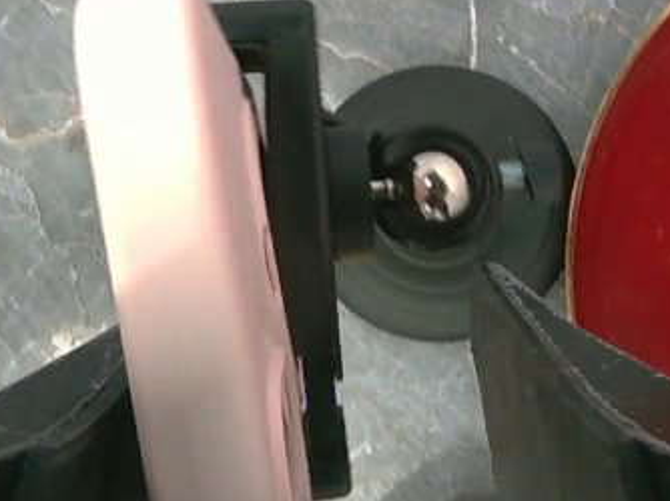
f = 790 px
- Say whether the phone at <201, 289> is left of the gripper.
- Yes.
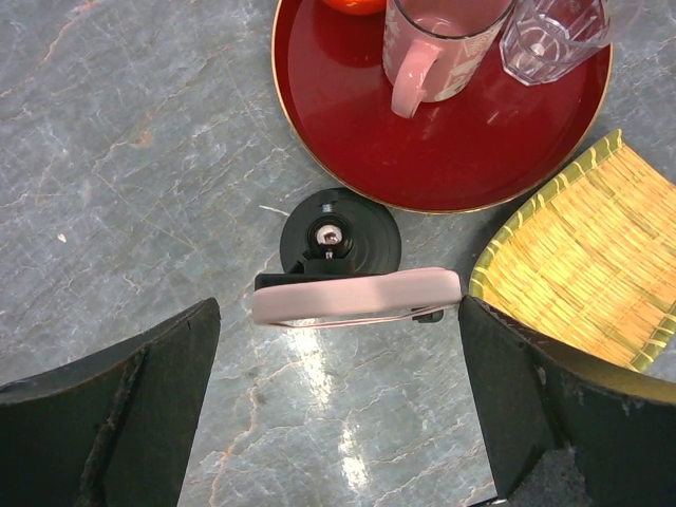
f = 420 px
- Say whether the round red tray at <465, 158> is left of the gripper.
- No.
